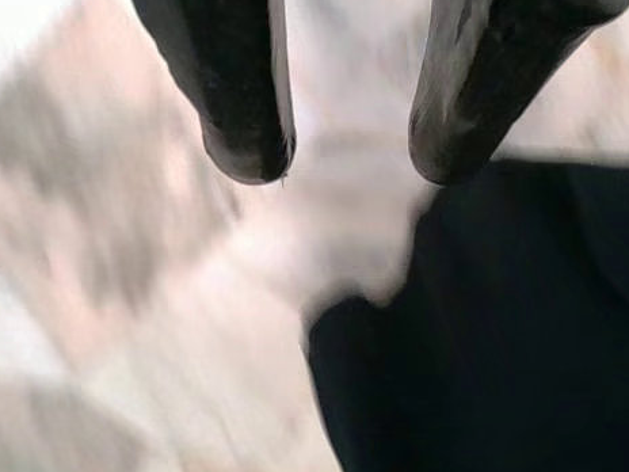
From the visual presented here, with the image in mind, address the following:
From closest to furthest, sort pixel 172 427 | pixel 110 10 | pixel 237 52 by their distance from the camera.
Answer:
1. pixel 237 52
2. pixel 110 10
3. pixel 172 427

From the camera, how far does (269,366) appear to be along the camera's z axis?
783 mm

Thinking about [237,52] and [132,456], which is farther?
[132,456]

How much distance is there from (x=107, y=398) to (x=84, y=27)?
50.1 cm

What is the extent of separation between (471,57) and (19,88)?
27.14 inches

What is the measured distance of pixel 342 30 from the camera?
615 mm

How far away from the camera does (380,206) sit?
2.283 ft

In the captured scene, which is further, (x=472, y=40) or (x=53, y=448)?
(x=53, y=448)

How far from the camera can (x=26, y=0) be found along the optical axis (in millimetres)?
600

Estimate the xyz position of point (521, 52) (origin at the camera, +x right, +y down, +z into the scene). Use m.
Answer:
(0.024, -0.021, 0.059)

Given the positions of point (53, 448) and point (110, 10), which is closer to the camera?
point (110, 10)

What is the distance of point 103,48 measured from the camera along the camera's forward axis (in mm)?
619

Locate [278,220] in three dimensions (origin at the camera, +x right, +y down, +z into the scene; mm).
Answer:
(-45, -21, 698)

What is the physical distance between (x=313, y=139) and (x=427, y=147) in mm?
580

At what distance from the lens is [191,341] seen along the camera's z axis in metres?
0.759

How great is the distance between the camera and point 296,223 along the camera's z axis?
2.297ft

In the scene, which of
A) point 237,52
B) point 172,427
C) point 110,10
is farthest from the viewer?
point 172,427

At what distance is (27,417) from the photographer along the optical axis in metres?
0.807

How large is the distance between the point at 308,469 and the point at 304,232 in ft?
1.317

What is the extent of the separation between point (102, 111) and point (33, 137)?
89 millimetres

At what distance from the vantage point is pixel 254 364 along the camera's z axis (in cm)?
77.9

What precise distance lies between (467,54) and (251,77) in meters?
0.026

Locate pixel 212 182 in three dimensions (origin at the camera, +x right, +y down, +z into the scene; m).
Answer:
(-0.126, -0.067, 0.677)
